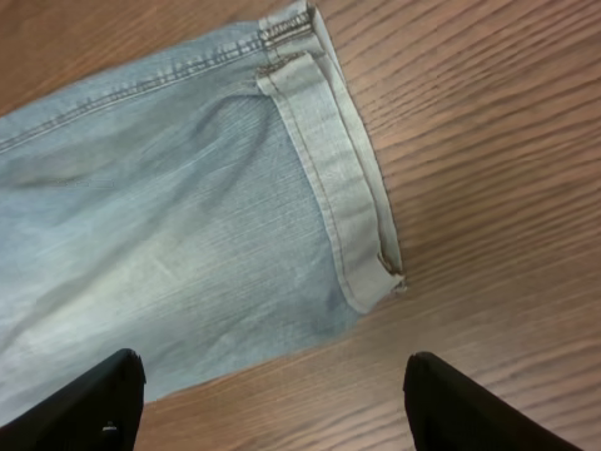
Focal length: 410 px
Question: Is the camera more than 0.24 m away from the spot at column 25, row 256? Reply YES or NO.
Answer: YES.

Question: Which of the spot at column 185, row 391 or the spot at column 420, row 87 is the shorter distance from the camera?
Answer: spot at column 420, row 87

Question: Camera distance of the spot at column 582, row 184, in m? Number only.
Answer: 0.251

